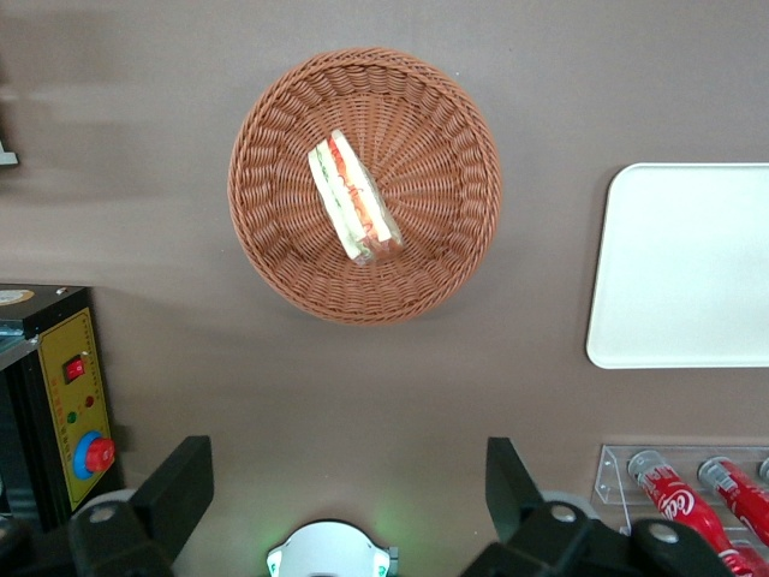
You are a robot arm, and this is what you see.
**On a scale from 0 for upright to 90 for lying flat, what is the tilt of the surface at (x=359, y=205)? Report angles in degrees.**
53 degrees

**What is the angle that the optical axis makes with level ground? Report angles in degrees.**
73 degrees

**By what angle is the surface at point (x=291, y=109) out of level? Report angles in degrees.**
56 degrees

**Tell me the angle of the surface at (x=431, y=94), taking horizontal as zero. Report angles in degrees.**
62 degrees

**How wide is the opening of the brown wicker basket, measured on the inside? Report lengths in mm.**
276 mm

